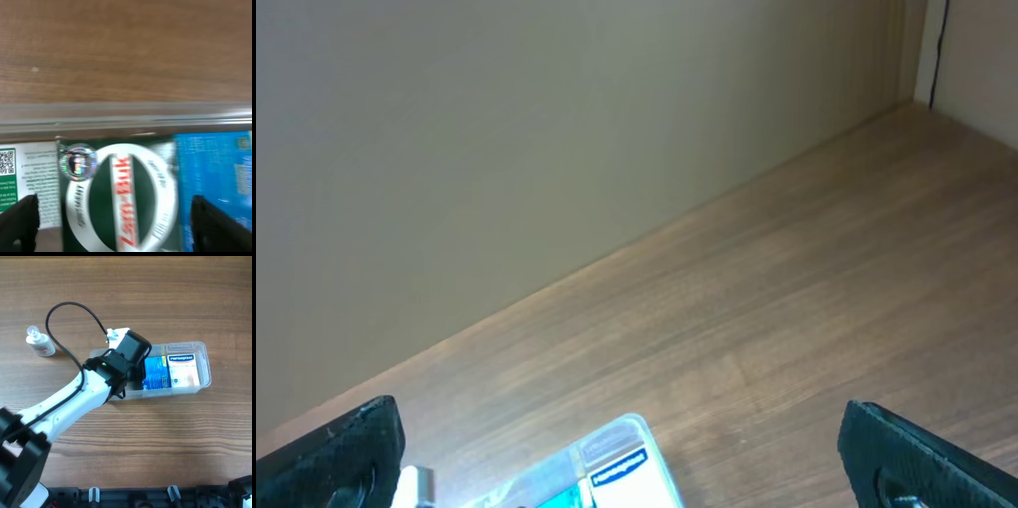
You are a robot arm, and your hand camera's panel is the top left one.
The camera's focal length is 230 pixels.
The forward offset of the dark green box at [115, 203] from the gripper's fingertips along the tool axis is 0.5 inches.
